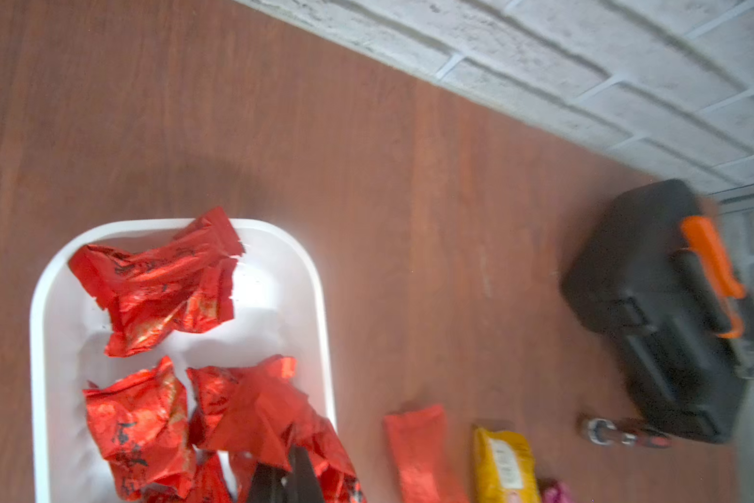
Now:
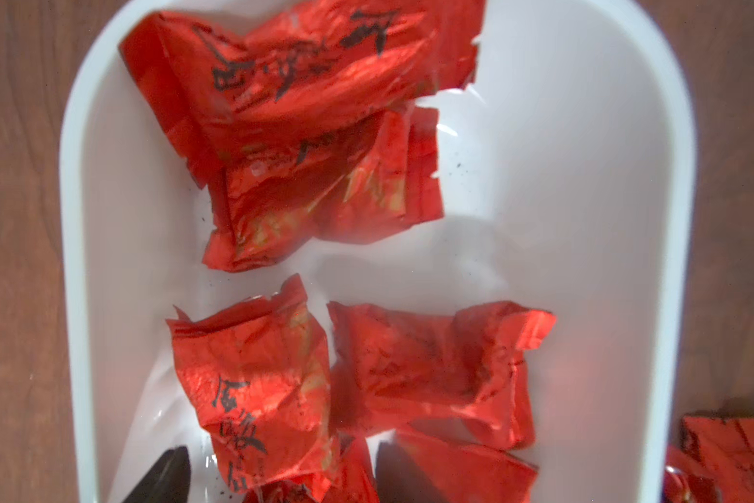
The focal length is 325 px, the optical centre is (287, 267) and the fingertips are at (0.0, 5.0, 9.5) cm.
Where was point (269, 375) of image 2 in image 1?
[149, 416]
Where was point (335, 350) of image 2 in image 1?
[191, 396]
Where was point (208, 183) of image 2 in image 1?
[108, 307]
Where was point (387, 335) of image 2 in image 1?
[218, 382]
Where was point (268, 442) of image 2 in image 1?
[148, 459]
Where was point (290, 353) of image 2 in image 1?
[162, 401]
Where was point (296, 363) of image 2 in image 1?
[166, 407]
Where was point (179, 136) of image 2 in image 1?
[92, 288]
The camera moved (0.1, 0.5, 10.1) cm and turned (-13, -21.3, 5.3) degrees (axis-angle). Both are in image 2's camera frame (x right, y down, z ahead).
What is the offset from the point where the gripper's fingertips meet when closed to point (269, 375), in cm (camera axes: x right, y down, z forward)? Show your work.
Match in image 1: (149, 416)
Lens distortion: small, but non-square pixels can throw off triangulation
Depth: about 11.6 cm
Right of the camera: about -0.7 cm
Down from the camera: about 3.6 cm
From the fingertips = (right, down, depth) - fingertips = (-0.7, 3.6, 11.6) - (0.0, 5.0, 9.5) = (-0.7, -1.4, 2.1) cm
Would the fingertips close on that exact spot? no
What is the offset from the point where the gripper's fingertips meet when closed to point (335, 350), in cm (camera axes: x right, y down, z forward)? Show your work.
Match in image 1: (191, 396)
Lens distortion: small, but non-square pixels can throw off triangulation
Depth: about 16.2 cm
Right of the camera: about 2.4 cm
Down from the camera: about 3.9 cm
From the fingertips = (right, down, depth) - fingertips = (2.4, 3.9, 16.2) - (0.0, 5.0, 9.5) = (2.4, -1.1, 6.7) cm
Would the fingertips close on that exact spot? no
